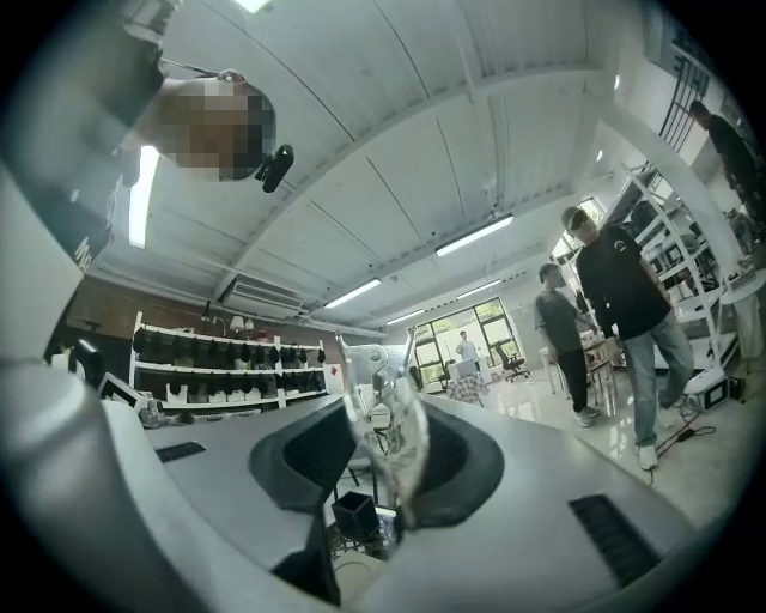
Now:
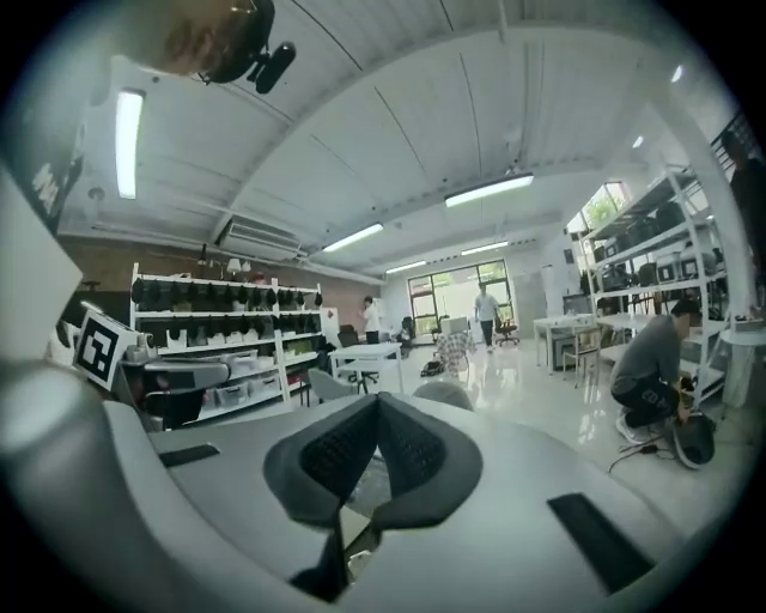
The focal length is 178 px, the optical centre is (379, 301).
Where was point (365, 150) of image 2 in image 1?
[360, 213]
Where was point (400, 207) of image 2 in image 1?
[395, 262]
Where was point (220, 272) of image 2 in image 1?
[223, 329]
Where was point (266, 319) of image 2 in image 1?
[269, 377]
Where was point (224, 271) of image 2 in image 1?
[227, 328]
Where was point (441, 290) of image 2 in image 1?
[442, 336]
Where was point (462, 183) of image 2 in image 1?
[450, 234]
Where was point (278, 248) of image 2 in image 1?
[280, 306]
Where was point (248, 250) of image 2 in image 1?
[251, 309]
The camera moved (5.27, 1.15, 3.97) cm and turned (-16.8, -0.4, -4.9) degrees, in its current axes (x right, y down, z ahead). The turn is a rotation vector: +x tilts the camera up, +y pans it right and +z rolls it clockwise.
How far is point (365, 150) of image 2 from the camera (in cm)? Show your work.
Match in image 1: (360, 213)
Lens distortion: too large to triangulate
Depth ≈ 160.5 cm
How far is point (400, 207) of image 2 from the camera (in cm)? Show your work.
Match in image 1: (395, 262)
Lens distortion: small
Corrected for the turn = (395, 262) rotated by (16.8, 0.4, 4.9) degrees = (404, 204)
Shift in x = 404 - 400 = 4 px, too small to triangulate
Depth ≈ 272.3 cm
